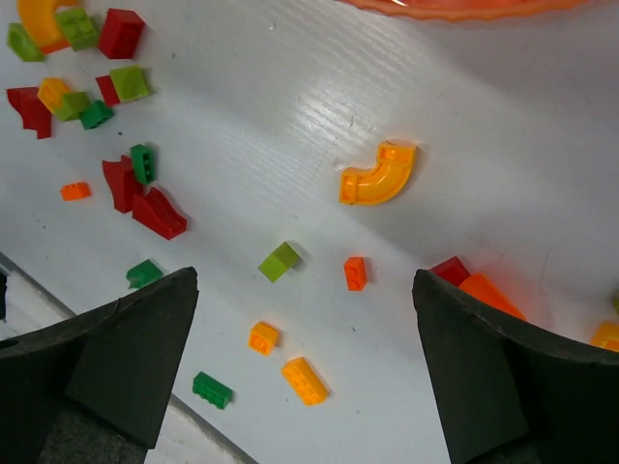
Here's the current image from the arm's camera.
**To help a person at the camera spot the light green brick seen at (x=284, y=256), should I tell them it's right or left of the curved yellow lego seen at (x=377, y=186)?
(A) right
(B) left**
(B) left

**If someone pokes the right side of the curved yellow lego seen at (x=377, y=186) from the camera's perspective, does it slide farther or closer with respect to the light green brick seen at (x=284, y=256)?
(A) closer
(B) farther**
(A) closer

**Sweeping upward from the bottom border of the picture, would the curved yellow lego seen at (x=377, y=186) be reached before the light green brick seen at (x=284, y=256)?
(A) no
(B) yes**
(A) no

